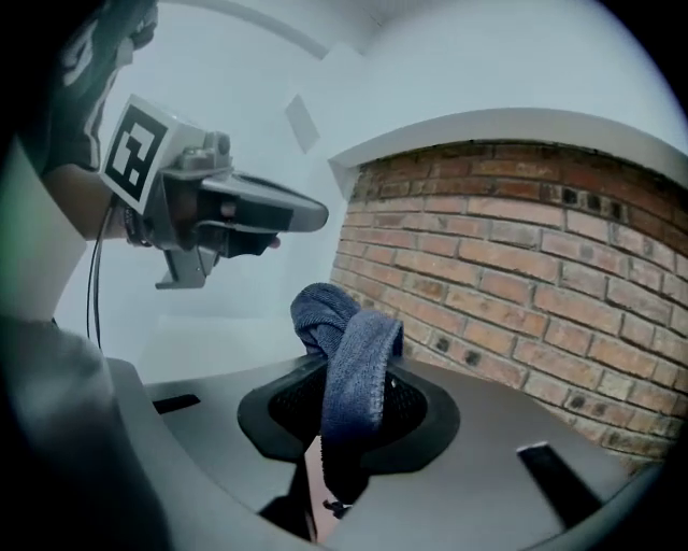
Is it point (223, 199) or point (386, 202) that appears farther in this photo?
point (386, 202)

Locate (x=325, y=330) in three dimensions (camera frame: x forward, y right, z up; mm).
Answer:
(99, -15, -36)

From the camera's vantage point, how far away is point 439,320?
358mm

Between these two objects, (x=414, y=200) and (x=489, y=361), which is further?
(x=414, y=200)

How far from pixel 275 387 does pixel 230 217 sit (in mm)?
127

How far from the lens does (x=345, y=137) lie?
19.04 inches

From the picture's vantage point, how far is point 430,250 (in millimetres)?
397

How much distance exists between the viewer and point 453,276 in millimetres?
348

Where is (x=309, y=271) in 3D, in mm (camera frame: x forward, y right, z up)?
(638, -159, 9)

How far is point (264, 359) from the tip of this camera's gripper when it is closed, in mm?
352

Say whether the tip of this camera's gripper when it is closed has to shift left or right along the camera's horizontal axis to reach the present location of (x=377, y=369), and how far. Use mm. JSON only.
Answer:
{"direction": "right", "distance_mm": 22}

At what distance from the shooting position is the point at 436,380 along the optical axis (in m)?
0.063

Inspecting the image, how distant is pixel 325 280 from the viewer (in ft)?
2.261

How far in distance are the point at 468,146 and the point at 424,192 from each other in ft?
0.621

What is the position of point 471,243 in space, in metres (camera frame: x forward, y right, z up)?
(0.324, 0.286, 0.070)

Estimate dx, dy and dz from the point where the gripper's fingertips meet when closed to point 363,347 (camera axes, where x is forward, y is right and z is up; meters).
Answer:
(-0.023, 0.015, 0.013)

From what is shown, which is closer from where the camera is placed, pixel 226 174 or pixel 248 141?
pixel 226 174

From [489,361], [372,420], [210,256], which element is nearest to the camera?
[372,420]

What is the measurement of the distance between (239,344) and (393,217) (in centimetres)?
58.4

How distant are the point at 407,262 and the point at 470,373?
0.324 metres

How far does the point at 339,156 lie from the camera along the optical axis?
541 mm

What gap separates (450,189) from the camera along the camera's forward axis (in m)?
0.365

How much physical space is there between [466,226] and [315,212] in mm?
376

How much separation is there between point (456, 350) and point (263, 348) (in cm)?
48.6

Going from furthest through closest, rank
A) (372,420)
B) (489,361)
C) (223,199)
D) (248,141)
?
(248,141)
(489,361)
(223,199)
(372,420)

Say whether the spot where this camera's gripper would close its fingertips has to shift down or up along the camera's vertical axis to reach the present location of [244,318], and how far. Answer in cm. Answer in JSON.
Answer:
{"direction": "down", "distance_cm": 10.2}

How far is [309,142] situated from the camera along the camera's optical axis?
1.790ft
